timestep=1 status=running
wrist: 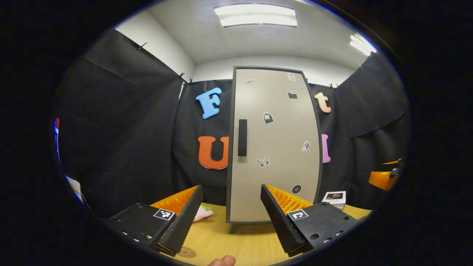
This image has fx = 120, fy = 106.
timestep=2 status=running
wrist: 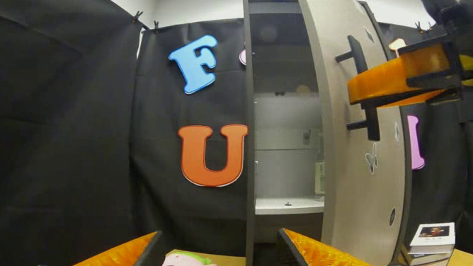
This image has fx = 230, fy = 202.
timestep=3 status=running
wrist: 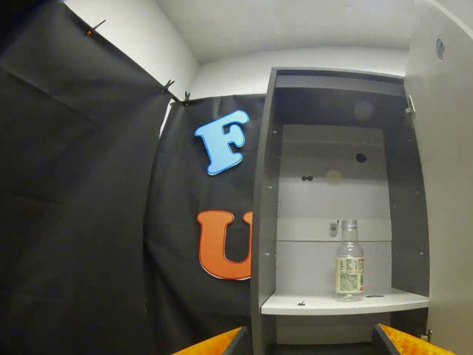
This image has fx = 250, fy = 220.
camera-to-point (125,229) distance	88.4 cm.
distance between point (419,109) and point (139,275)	109.2 cm.
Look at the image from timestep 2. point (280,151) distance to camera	70.4 cm.
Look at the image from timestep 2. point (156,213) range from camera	91.0 cm.
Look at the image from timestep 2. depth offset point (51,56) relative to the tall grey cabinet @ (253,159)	14.5 cm.
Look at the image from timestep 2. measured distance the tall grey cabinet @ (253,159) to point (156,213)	71.2 cm.
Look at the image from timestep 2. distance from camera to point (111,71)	86.3 cm.
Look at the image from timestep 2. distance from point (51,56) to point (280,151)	90.1 cm.
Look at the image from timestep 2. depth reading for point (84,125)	73.5 cm.
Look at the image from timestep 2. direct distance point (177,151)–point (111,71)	50.7 cm.
